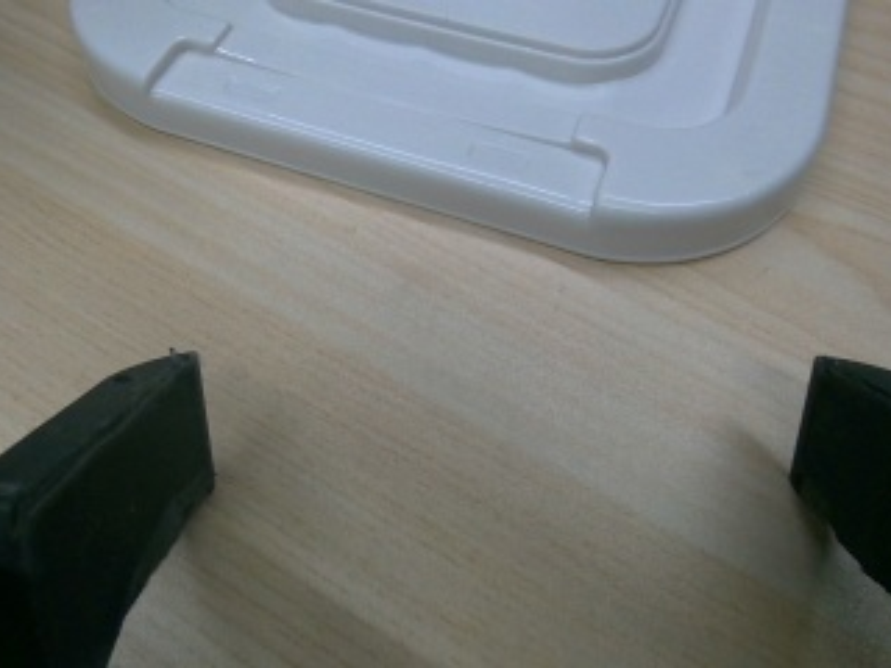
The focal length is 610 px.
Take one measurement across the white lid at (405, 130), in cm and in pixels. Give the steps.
Real span ≈ 13.5 cm
Edges: (157, 130), (822, 130)
Span in the image = 822 − 157 = 665 px
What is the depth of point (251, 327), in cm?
10.9
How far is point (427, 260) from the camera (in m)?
0.12
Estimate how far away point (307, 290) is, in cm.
11.3
